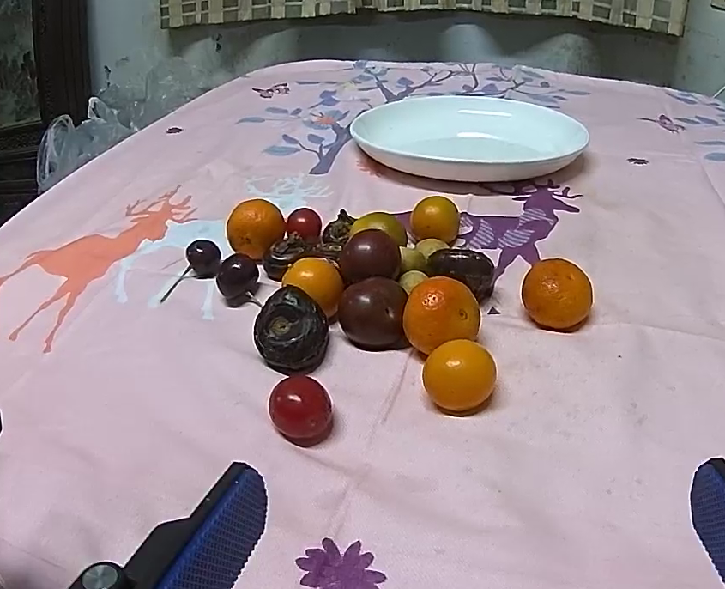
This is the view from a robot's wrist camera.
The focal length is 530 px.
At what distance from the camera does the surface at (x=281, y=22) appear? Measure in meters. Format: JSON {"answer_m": 1.350}
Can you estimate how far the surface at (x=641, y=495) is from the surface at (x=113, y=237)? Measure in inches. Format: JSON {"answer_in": 18.1}
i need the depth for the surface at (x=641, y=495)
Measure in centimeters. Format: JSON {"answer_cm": 19.7}
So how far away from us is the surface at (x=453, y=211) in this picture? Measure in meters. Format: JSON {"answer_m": 0.386}
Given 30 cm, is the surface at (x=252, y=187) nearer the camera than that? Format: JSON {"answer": false}
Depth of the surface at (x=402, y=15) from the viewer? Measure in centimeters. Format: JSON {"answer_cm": 125.2}
